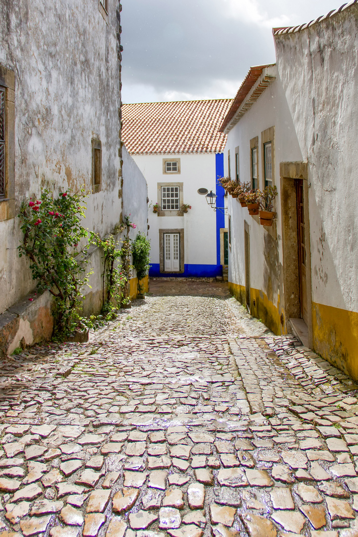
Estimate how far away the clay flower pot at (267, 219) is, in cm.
803.1
